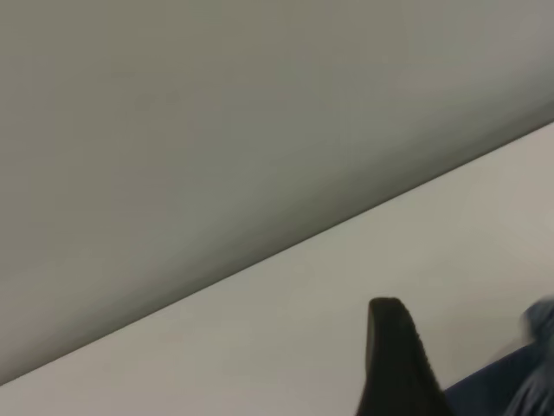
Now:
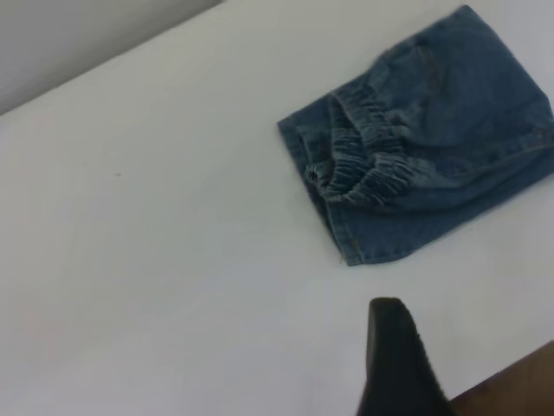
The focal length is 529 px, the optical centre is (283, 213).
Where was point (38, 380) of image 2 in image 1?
out of view
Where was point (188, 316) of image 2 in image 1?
out of view
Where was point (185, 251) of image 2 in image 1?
out of view
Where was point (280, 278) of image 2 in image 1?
out of view
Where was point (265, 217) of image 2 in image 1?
out of view
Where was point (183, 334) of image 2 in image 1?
out of view
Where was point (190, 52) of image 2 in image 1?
[162, 326]
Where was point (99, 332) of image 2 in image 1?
out of view
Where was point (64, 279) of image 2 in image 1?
out of view
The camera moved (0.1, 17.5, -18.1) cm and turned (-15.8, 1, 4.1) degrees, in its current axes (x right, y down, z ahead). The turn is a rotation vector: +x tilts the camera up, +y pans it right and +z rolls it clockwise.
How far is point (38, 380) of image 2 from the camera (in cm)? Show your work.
In image 1: out of view, so can't triangulate
Estimated depth ~ 56.9 cm
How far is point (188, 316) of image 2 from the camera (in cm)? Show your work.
In image 1: out of view, so can't triangulate
Estimated depth ~ 57.1 cm
